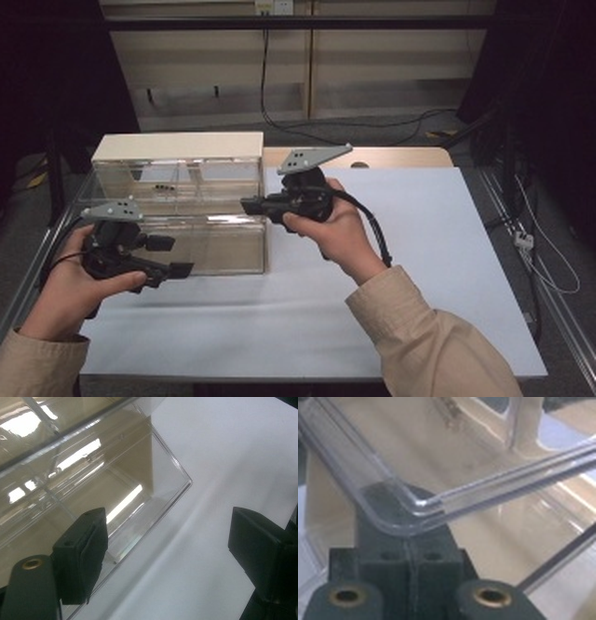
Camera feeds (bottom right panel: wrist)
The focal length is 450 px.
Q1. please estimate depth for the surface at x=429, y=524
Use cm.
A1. Maybe 9 cm.

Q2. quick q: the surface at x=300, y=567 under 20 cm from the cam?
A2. no

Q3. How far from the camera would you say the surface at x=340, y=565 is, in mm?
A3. That's 89 mm.

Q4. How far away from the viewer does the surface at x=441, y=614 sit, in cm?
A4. It's about 8 cm away.

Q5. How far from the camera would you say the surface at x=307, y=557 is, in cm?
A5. I'd estimate 39 cm.

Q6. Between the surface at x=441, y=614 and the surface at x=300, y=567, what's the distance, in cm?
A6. About 33 cm, straight-line.

